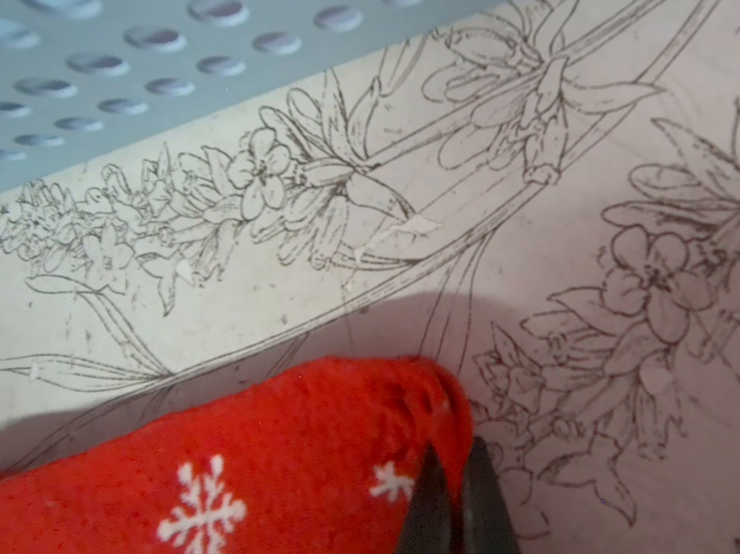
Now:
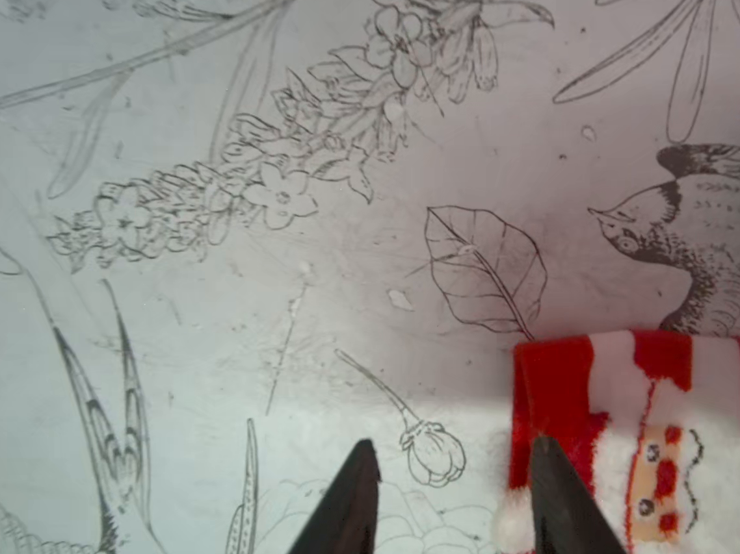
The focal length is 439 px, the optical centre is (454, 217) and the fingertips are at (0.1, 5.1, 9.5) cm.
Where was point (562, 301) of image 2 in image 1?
out of view
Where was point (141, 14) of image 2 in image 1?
[317, 268]
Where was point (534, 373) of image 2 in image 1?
out of view
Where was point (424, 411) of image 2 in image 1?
out of view
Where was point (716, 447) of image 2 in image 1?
out of view
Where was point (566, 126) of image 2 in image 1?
out of view
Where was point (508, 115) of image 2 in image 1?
out of view
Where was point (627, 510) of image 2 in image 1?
out of view
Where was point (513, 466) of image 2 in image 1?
out of view
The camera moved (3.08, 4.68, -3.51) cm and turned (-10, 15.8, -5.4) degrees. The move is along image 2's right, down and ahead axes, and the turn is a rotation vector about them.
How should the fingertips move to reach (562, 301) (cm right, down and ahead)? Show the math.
In image 1: out of view, so can't triangulate
Estimated depth ≈ 13.9 cm
Right of the camera ≈ 3.4 cm
Down from the camera ≈ 2.5 cm
Offset = (right, down, depth) - fingertips = (3.4, 2.5, 13.9) - (0.1, 5.1, 9.5) = (3.3, -2.6, 4.4) cm
Between the fingers? no
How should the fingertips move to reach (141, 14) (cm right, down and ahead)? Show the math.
In image 1: (317, 268)
Lens distortion: small, but non-square pixels can throw off triangulation
Estimated depth ≈ 13.5 cm
Right of the camera ≈ -9.6 cm
Down from the camera ≈ -5.8 cm
Offset = (right, down, depth) - fingertips = (-9.6, -5.8, 13.5) - (0.1, 5.1, 9.5) = (-9.7, -10.9, 4.0) cm
Between the fingers? no
